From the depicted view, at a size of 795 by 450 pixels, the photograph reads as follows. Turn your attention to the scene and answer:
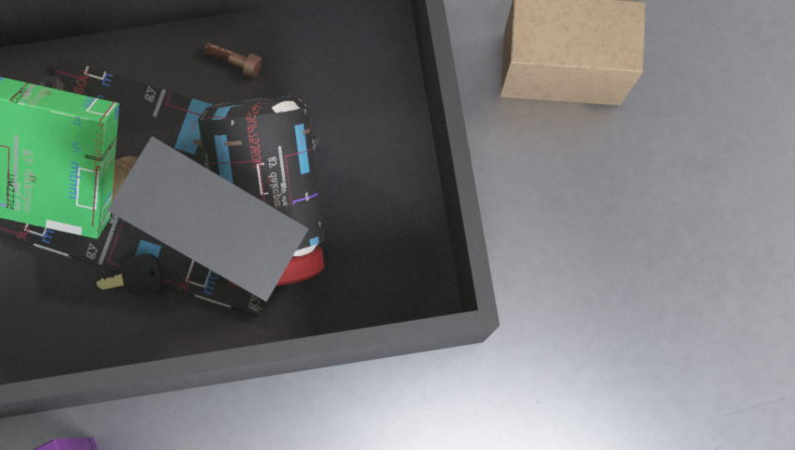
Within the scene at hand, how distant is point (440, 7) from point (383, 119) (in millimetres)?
126

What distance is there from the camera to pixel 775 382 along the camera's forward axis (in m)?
0.697

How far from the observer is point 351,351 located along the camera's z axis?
596 millimetres

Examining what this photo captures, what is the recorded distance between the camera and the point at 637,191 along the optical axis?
0.721 m

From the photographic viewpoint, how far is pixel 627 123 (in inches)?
28.72

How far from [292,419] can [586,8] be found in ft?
1.052

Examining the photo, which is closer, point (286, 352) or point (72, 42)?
point (286, 352)

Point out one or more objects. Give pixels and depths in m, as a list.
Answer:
- key [137, 276]: 0.694 m
- block [207, 218]: 0.572 m

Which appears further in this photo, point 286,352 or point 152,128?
point 152,128

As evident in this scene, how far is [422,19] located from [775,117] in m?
0.256

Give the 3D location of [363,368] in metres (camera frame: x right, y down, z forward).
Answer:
(-0.022, 0.094, 0.700)

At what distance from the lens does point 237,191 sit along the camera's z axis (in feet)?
1.888

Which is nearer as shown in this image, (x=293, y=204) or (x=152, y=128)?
(x=293, y=204)

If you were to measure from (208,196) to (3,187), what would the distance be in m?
0.158

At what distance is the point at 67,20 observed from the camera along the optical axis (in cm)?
71.0

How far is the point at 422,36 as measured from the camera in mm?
685

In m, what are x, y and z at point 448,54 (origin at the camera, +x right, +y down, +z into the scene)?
(0.029, -0.097, 0.613)

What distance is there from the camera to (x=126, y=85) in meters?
0.721
